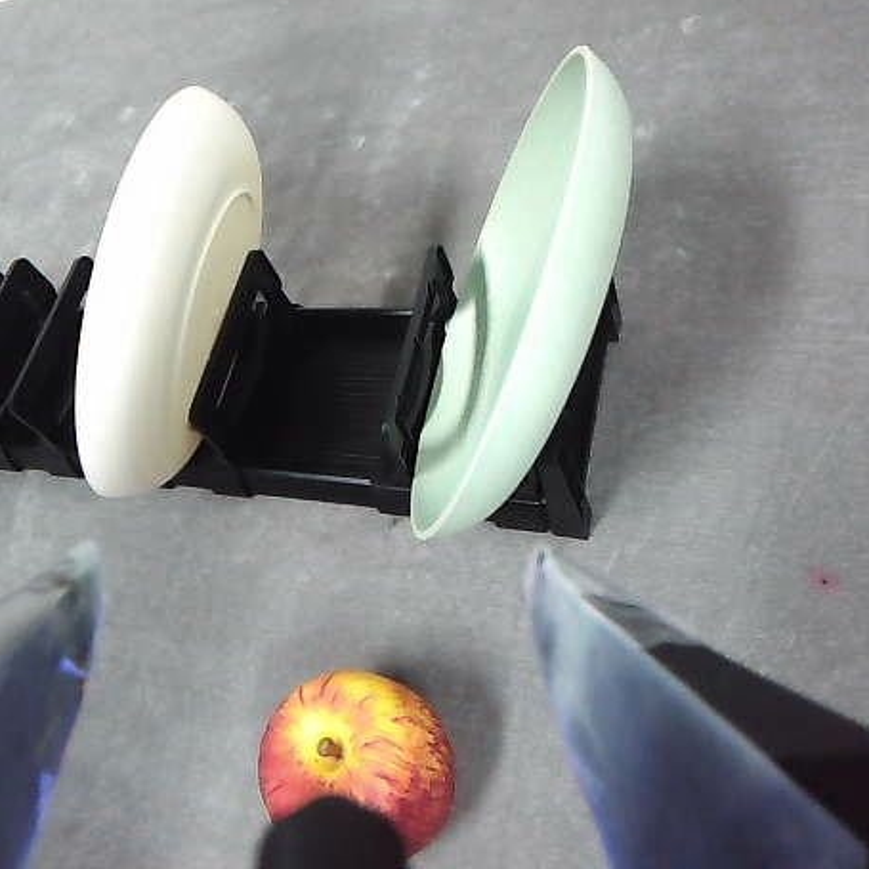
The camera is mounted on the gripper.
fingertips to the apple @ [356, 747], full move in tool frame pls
0.014 meters to the right, 0.158 meters down and 0.134 meters forward
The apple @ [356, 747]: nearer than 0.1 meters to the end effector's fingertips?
no
